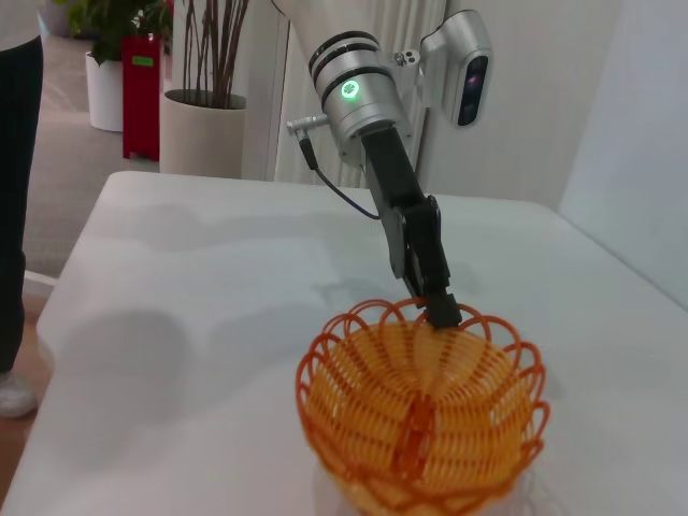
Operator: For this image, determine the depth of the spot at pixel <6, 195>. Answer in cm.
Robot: 126.8 centimetres.
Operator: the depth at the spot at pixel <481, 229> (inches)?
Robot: 31.8 inches, roughly.
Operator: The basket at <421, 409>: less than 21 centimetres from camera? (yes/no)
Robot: no
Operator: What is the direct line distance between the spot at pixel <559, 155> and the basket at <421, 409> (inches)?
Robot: Roughly 24.8 inches in a straight line.
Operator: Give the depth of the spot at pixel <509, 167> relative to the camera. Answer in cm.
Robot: Roughly 109.8 centimetres from the viewpoint.
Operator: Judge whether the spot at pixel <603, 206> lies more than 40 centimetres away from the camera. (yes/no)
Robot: yes
